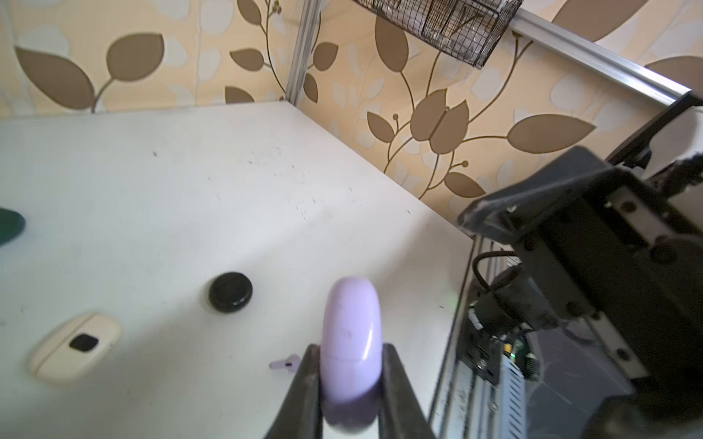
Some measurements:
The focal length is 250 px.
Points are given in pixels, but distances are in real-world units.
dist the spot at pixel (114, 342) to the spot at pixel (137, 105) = 48.6cm
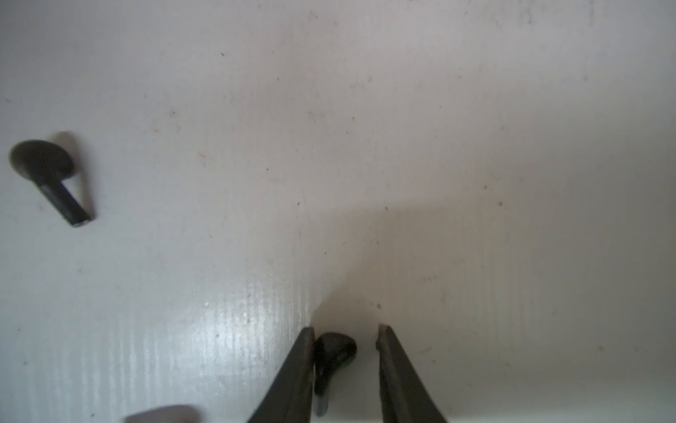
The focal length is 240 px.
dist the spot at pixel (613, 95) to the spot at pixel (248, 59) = 15.3cm
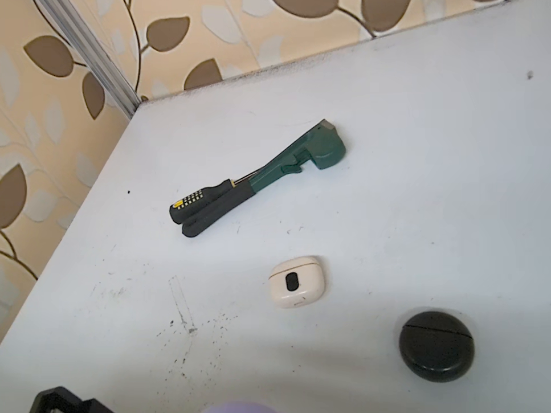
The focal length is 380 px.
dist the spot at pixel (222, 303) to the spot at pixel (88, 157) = 51.6cm
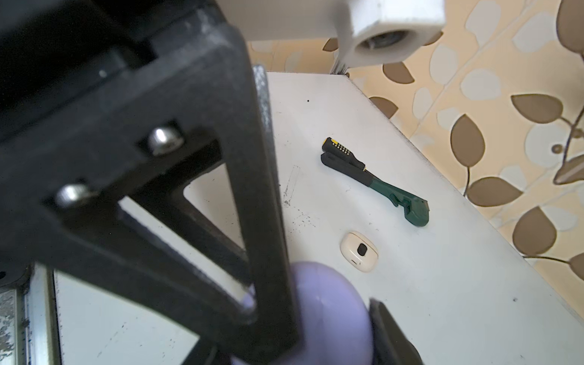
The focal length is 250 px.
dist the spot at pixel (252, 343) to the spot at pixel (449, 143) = 69.0cm
